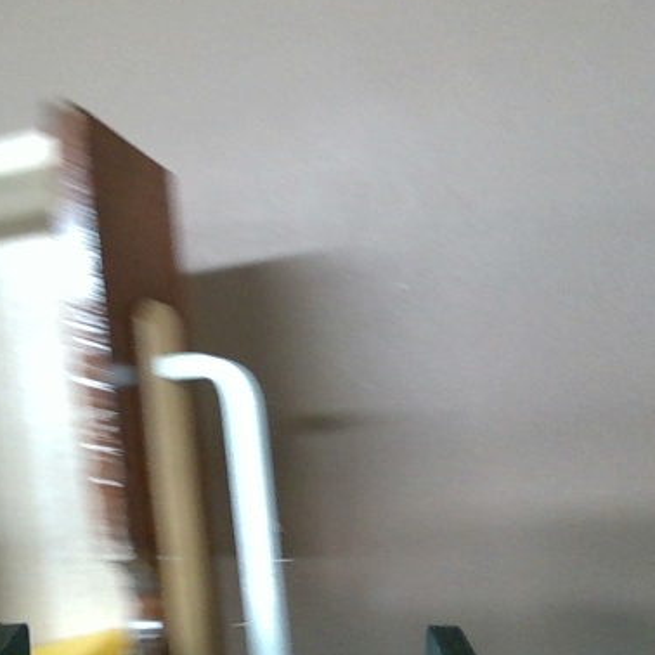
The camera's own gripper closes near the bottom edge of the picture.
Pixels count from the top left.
Distance between end-effector fingertips and the handle? Reply in plain English.
The gap from the gripper tips to the handle is around 0.092 m.

